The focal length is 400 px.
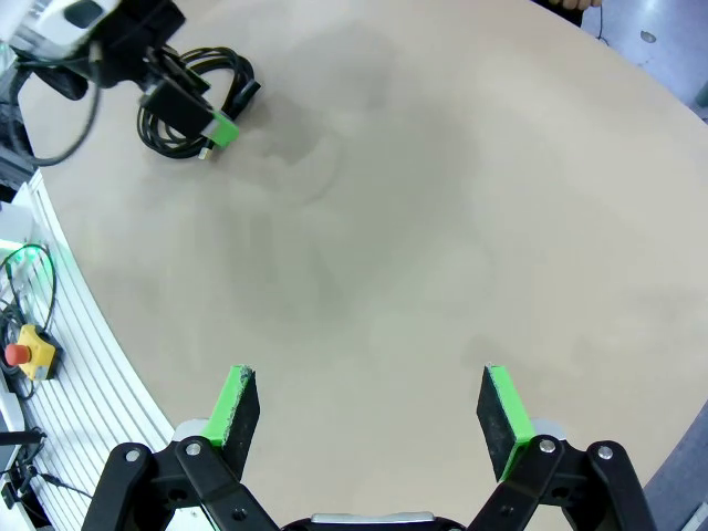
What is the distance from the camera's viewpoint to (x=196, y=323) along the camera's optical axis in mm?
362

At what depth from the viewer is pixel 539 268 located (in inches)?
11.92

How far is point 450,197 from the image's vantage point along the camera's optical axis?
1.086 ft

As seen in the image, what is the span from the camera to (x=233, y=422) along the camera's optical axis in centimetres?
10.6

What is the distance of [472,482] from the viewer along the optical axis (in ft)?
0.919

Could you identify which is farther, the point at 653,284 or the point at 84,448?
the point at 84,448

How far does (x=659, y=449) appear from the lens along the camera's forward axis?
246 mm

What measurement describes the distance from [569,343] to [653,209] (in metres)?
0.149

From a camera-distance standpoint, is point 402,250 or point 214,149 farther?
point 214,149

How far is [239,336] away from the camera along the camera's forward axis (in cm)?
34.9

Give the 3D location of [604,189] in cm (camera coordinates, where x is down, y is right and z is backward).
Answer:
(-7.6, 21.7, -30.1)

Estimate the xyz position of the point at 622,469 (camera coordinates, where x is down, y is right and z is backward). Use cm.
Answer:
(4.8, 6.6, -7.6)

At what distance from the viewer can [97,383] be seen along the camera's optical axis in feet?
1.809

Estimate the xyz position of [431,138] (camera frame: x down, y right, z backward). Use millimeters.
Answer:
(-124, 68, -346)

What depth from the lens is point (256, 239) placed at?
36.4cm

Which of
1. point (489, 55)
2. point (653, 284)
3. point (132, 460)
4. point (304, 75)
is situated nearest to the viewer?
point (132, 460)

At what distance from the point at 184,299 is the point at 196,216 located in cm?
8.6

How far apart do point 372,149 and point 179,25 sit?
0.661 ft

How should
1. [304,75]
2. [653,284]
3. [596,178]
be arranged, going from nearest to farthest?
[653,284]
[596,178]
[304,75]

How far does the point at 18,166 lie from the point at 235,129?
6.228 ft

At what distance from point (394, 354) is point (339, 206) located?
0.451 feet

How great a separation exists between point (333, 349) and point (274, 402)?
0.070m

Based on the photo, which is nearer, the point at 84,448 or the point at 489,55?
the point at 489,55
